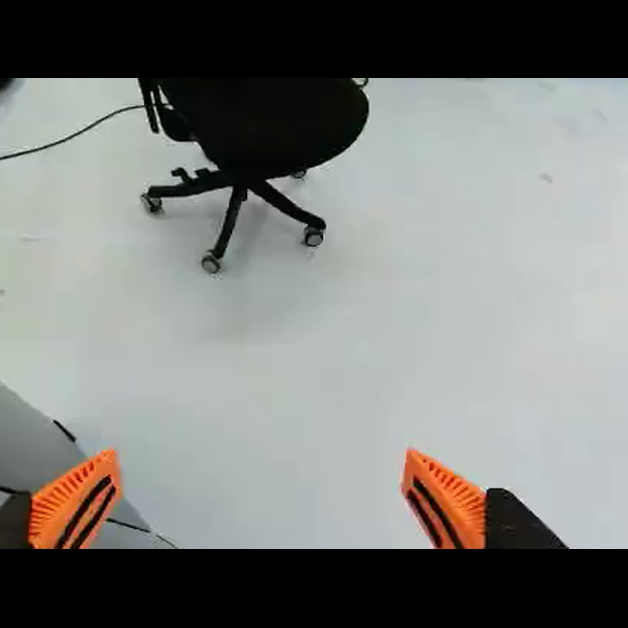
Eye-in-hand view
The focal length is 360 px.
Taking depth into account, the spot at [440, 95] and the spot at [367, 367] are 1.7 m apart.
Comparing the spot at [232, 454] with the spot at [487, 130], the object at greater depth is the spot at [487, 130].
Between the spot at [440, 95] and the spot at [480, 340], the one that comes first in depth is the spot at [480, 340].
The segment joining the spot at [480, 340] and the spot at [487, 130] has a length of 1.2 m.
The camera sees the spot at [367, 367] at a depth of 1.1 m.
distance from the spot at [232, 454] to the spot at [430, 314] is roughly 0.8 m
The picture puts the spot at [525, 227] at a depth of 1.6 m.
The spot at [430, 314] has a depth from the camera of 1.3 m.
